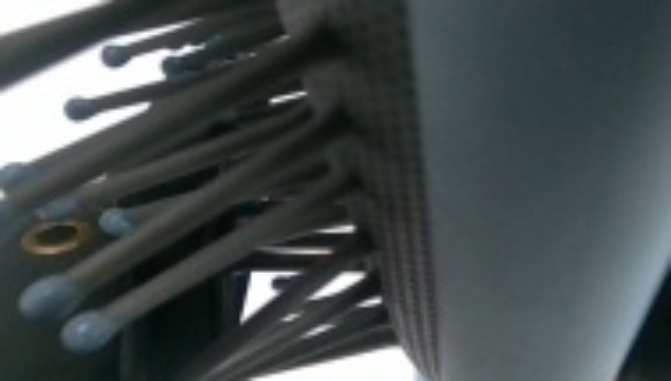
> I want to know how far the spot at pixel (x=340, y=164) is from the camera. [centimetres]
6.8 centimetres
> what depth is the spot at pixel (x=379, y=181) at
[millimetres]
66 millimetres
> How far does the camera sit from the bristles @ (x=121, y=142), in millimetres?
58 millimetres
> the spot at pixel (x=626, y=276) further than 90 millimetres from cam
no
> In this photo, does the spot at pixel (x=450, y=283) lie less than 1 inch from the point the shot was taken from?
no
